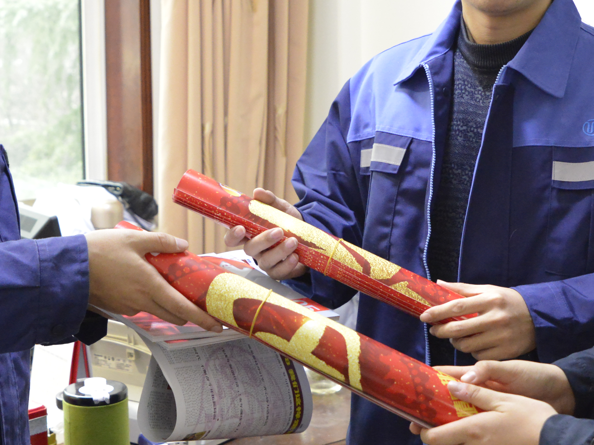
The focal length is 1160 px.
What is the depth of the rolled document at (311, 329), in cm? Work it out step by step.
Endpoints: (154, 254), (464, 415)
Real span ≈ 31.7 cm
Span in the image = √((464 - 154)² + (415 - 254)²) = 349 px
Depth = focal length · real span / span in the image = 1160 · 31.7 / 349 = 105.4 cm
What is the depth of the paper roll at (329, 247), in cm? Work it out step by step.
Endpoints: (176, 185), (436, 303)
Real span ≈ 31.7 cm
Span in the image = √((436 - 176)² + (303 - 185)²) = 286 px
Depth = focal length · real span / span in the image = 1160 · 31.7 / 286 = 128.6 cm
